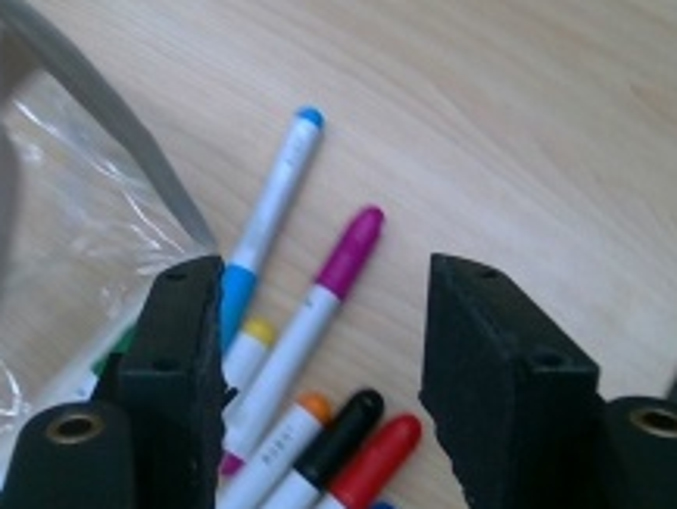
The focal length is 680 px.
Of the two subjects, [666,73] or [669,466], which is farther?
[666,73]

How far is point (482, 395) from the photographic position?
8.3 cm

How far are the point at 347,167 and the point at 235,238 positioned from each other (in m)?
0.066

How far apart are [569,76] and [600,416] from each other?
1.049ft

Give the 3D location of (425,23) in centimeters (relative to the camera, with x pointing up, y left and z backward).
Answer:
(12.2, -4.5, -36.6)

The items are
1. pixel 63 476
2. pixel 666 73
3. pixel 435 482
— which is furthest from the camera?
pixel 666 73

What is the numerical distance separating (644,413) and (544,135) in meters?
0.293

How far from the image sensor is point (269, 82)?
0.348 meters

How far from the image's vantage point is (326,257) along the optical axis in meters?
0.320

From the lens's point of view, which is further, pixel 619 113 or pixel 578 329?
pixel 619 113

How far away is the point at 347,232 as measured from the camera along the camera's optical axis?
1.035ft

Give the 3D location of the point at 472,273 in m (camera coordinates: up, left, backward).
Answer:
(-0.003, -0.019, -0.098)

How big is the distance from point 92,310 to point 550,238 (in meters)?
0.217

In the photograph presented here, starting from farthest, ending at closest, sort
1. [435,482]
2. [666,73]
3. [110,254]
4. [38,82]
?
1. [666,73]
2. [38,82]
3. [110,254]
4. [435,482]

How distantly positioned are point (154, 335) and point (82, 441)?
18 millimetres

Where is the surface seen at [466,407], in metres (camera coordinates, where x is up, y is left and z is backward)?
(-0.019, -0.016, -0.088)

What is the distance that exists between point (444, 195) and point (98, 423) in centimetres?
28.1

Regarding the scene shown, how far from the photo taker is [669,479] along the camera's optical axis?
6.4cm

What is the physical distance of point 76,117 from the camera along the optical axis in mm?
334

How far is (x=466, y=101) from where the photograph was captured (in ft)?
1.155

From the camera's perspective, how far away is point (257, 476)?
0.900 ft

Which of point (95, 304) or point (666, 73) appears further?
point (666, 73)

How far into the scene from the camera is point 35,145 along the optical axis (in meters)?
0.328
